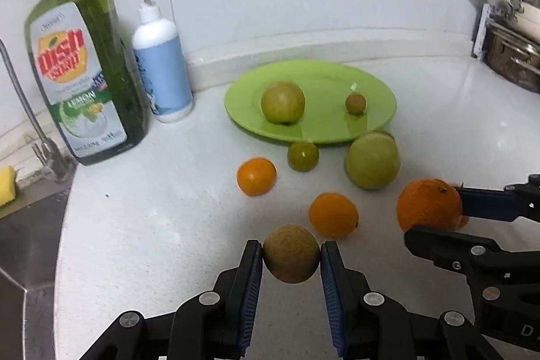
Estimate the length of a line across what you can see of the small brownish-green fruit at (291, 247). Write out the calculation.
Physical size ≈ 2.7 cm
Edge pixels: (291, 224), (291, 283)
Apparent size = 283 − 224 = 59 px
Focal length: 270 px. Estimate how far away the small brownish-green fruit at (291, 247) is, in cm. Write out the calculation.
Depth = focal length × physical size / apparent size = 270 × 2.7 / 59 = 12.4 cm
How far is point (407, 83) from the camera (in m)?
0.403
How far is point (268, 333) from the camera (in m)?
0.153
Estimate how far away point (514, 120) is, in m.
0.337
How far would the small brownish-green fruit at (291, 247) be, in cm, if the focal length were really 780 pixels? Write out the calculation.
Depth = focal length × physical size / apparent size = 780 × 2.7 / 59 = 35.7 cm
